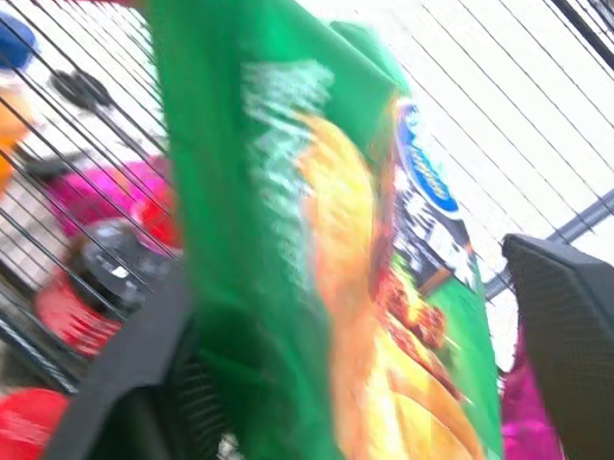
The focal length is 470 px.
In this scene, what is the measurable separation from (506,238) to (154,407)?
0.078 m

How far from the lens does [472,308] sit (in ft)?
0.439

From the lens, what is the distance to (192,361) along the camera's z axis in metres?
0.066

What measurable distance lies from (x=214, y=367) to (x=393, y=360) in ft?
0.135

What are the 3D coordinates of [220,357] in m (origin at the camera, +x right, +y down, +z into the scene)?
(-0.012, 0.018, 0.068)

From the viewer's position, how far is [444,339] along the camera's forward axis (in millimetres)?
117

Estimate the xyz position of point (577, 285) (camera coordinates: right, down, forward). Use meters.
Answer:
(0.043, 0.009, 0.071)

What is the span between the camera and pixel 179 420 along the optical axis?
0.209 feet

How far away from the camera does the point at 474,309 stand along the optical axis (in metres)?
0.134

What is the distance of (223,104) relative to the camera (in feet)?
0.201

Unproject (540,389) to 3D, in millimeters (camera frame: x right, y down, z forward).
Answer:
(44, 30, 86)

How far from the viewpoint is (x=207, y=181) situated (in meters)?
0.063

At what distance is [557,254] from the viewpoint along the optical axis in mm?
81

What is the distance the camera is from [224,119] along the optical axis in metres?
0.062
